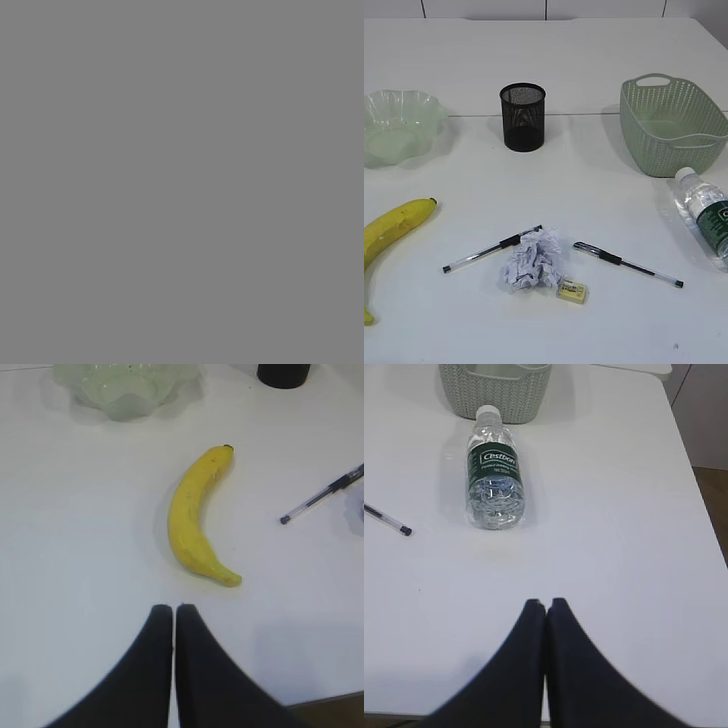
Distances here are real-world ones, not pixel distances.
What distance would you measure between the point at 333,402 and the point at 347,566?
0.303m

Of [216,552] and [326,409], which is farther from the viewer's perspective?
[326,409]

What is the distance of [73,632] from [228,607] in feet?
0.489

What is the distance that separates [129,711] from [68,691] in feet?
0.925

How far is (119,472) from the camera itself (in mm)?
473

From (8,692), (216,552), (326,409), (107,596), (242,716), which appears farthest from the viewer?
(326,409)

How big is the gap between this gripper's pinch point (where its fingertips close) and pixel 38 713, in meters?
0.244

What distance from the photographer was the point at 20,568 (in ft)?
1.262

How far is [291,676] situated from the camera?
333 mm

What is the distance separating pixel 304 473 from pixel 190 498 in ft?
0.570

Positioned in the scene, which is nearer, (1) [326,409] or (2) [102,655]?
(2) [102,655]

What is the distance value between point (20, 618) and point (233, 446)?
1.122ft

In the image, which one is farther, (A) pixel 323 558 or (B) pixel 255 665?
(A) pixel 323 558

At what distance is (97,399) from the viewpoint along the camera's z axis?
513mm

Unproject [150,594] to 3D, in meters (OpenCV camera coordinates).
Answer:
(-0.032, 0.048, 0.373)

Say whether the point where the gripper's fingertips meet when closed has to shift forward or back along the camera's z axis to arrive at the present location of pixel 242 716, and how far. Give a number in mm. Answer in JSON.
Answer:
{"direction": "back", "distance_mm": 56}

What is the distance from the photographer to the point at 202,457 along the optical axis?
0.443 metres

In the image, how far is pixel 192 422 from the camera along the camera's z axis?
0.538 metres

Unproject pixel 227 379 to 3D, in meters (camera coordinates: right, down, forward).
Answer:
(0.074, -0.271, 0.606)

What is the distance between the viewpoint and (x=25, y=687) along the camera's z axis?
1.044 ft

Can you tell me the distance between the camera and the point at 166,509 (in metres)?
0.438

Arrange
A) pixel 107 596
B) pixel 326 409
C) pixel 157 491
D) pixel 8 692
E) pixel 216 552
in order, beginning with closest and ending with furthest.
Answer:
pixel 8 692
pixel 107 596
pixel 216 552
pixel 157 491
pixel 326 409

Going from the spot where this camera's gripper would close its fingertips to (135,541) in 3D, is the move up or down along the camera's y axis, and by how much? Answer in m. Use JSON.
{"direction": "up", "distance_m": 0.033}

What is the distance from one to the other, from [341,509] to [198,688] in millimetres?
422

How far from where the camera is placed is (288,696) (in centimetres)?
32.3

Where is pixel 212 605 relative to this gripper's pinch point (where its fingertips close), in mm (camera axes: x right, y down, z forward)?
(33, 30, 247)

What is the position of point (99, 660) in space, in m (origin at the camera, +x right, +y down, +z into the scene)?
(-0.073, 0.101, 0.333)
